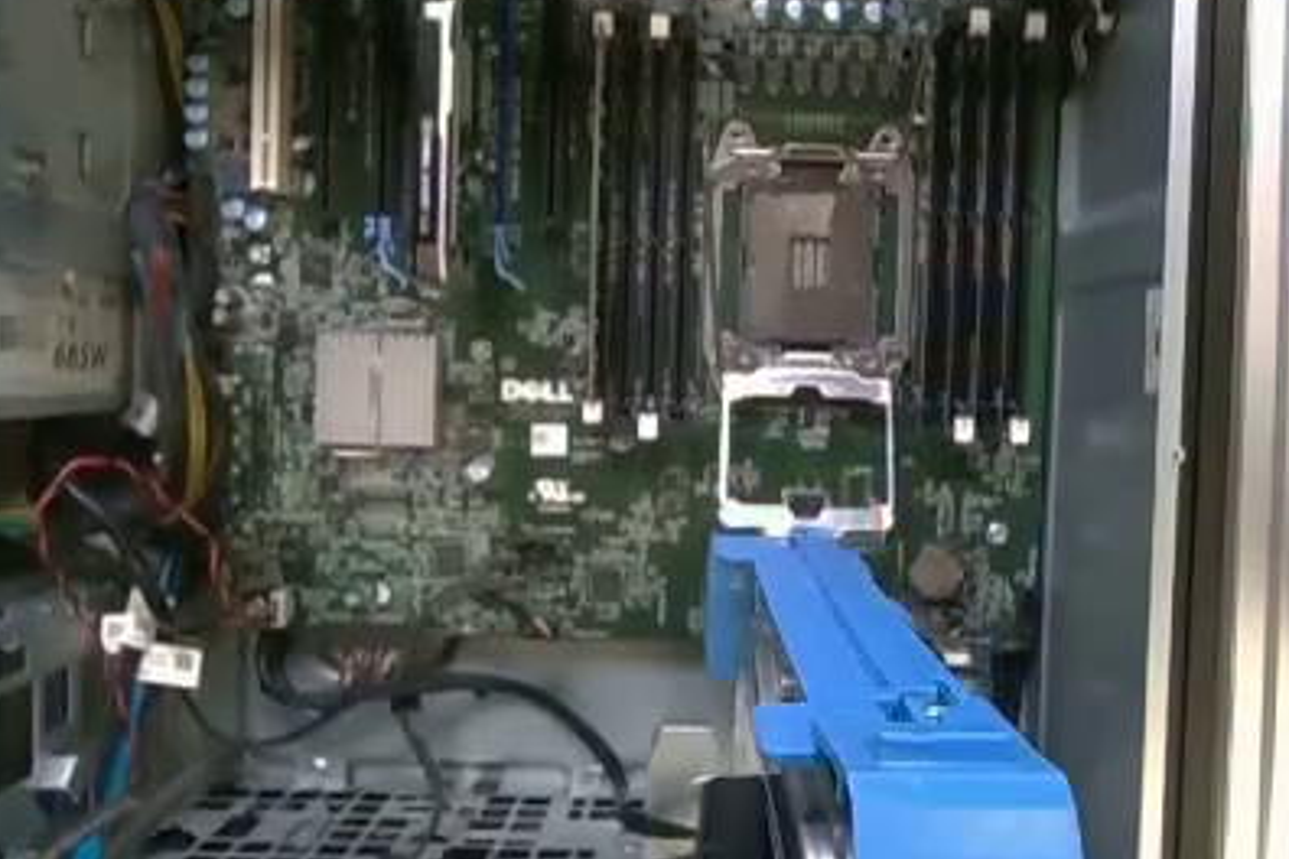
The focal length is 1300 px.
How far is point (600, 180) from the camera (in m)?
0.480
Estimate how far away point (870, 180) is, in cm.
48.4
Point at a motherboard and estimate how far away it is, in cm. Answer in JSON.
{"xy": [636, 177], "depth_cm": 48.2}
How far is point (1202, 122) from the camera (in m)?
0.337
